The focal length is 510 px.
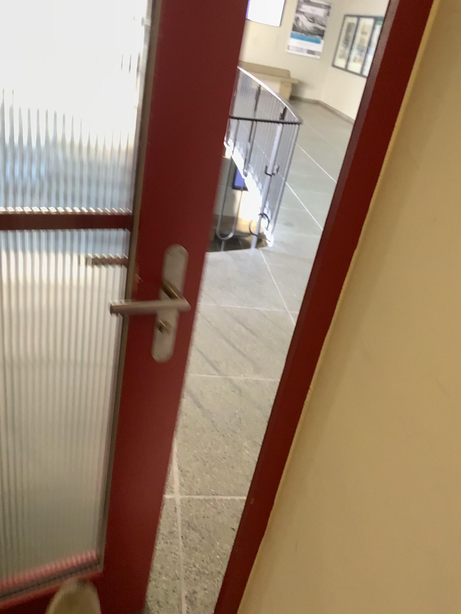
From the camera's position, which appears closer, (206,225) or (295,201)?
(206,225)

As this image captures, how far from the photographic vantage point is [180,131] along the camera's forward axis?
2.41 ft

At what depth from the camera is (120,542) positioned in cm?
116

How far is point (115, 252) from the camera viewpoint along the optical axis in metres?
1.19

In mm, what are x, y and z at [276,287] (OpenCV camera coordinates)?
(283, -111, 3260)

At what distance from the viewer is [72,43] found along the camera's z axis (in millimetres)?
665

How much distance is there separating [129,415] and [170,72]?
24.7 inches

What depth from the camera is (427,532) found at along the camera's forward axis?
32cm

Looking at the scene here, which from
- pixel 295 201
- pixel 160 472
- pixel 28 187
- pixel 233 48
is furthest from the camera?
pixel 295 201

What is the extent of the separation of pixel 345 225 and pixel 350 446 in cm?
19

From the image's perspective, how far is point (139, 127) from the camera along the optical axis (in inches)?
29.6

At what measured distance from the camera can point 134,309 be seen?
34.8 inches

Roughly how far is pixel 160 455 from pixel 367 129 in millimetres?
834

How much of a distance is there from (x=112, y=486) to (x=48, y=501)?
26.6 inches

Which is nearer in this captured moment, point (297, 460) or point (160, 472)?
point (297, 460)

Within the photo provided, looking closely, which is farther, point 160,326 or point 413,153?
point 160,326

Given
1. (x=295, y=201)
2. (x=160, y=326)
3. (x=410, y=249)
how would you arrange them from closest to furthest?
1. (x=410, y=249)
2. (x=160, y=326)
3. (x=295, y=201)

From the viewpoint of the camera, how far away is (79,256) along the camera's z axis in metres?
1.29

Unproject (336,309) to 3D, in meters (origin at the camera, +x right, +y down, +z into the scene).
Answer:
(0.10, 0.00, 0.49)

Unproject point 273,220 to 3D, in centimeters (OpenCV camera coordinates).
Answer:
(32, -63, 385)

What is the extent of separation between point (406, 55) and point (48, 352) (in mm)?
1364

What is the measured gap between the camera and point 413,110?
15.1 inches

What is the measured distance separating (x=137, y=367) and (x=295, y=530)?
0.49m
